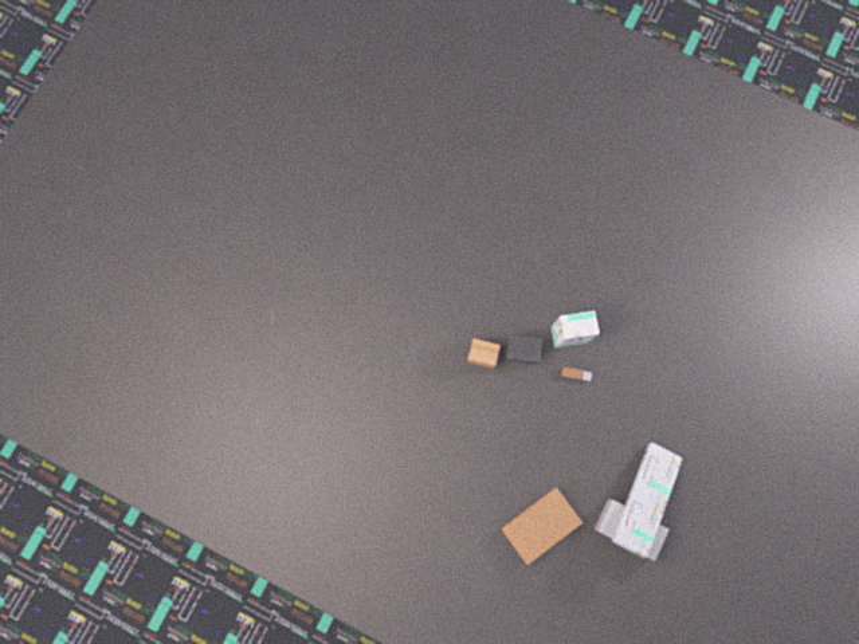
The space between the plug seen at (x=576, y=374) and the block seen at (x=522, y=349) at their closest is 3.8 cm.
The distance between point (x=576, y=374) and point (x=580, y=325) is 9.4 cm.
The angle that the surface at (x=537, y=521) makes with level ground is 0°.
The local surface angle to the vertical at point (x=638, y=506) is 75°.
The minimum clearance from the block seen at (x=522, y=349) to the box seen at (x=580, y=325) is 2.2 cm.
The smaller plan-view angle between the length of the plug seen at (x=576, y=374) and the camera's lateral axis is 11°.
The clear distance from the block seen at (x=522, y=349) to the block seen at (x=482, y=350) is 1.3 cm.
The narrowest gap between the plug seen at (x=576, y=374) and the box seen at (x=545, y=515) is 16.6 cm.
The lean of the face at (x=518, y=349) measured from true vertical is 90°.
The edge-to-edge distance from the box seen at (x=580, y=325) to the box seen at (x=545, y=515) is 21.1 cm.
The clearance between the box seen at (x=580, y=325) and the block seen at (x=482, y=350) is 8.8 cm.
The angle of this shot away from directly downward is 12°.
